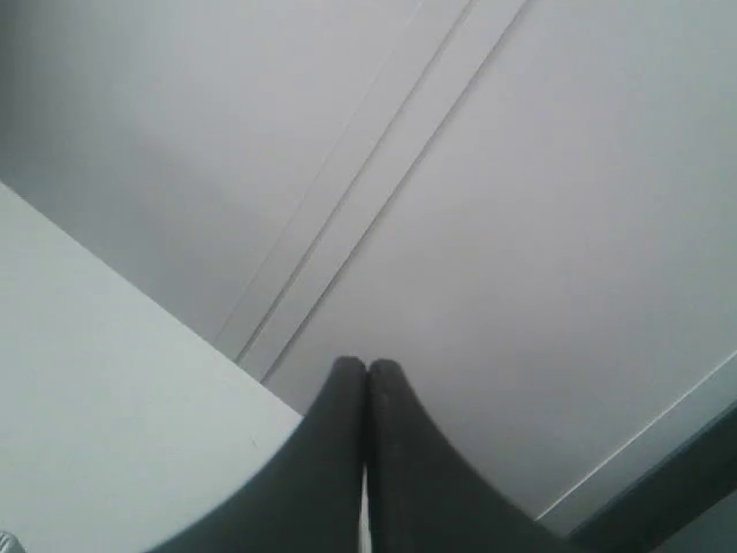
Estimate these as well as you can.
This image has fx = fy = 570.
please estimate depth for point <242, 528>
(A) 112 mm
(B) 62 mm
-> (B)
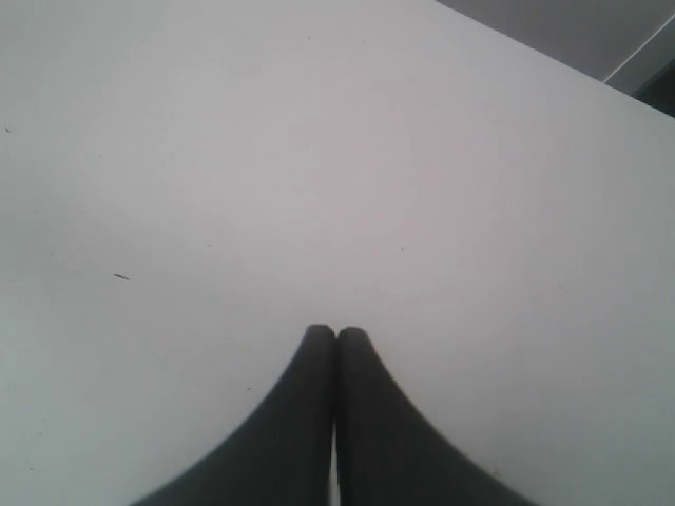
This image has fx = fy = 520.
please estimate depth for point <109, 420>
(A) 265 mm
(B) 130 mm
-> (A)
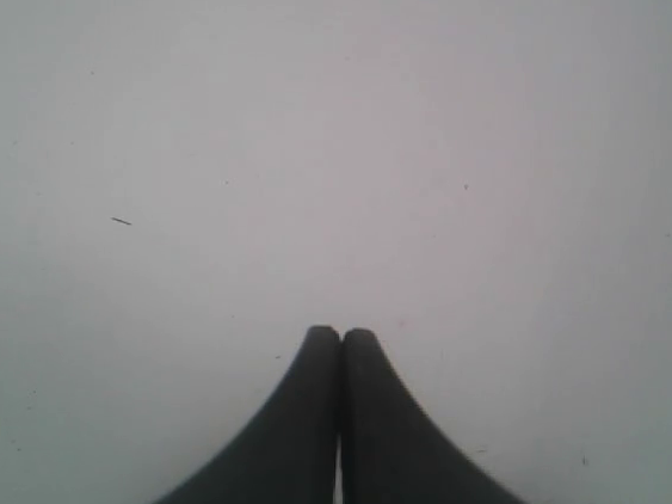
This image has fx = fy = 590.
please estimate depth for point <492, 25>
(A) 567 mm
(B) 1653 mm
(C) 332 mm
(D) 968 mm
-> (C)
